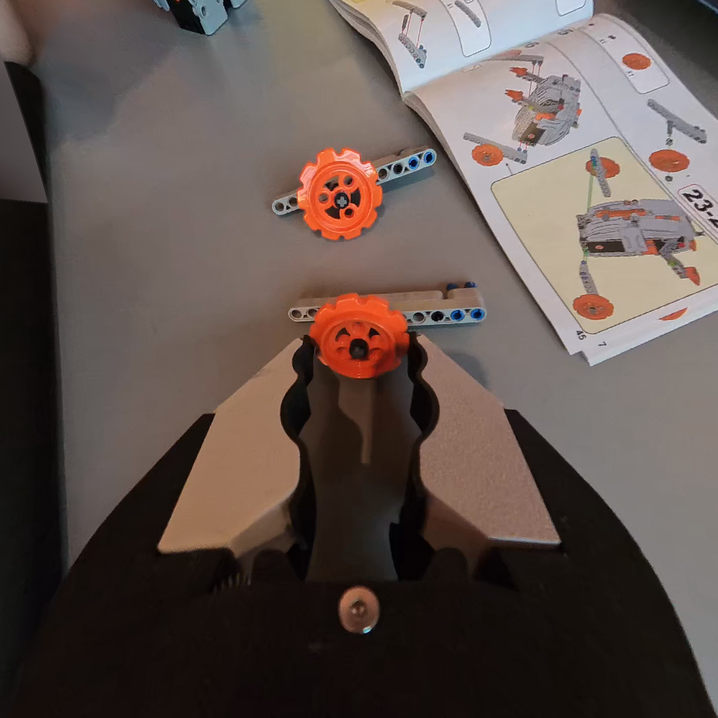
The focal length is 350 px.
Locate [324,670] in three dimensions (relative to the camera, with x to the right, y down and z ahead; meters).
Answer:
(-0.004, 0.040, 0.043)

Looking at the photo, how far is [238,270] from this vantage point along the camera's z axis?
0.607ft

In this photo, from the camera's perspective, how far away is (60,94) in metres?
0.262

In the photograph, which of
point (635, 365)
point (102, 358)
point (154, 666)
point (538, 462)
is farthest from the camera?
point (102, 358)

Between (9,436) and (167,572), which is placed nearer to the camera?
(167,572)

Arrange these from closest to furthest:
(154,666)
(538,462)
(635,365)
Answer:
(154,666) → (538,462) → (635,365)

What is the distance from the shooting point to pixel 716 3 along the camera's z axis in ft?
0.552

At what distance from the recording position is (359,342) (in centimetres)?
13.4

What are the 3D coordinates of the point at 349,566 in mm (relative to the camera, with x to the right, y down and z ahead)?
(-4, 79, 129)

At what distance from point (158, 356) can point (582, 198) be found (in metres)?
0.221

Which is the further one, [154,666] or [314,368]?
[314,368]

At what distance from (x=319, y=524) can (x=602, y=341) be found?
13.8cm

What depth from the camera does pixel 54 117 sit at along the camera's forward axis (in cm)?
25.4

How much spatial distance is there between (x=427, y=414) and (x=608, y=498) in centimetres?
8.4

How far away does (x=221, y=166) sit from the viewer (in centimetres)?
21.4

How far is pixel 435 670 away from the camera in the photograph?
0.043 metres

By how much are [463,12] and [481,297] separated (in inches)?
7.13

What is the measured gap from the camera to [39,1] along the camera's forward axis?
31.5 centimetres

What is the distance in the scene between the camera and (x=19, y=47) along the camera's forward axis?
0.884 feet

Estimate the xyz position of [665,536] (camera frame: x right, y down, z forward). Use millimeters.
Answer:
(107, 62, 117)

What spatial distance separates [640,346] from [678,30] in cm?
20.0

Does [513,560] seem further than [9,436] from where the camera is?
No

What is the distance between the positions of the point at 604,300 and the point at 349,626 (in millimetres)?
160
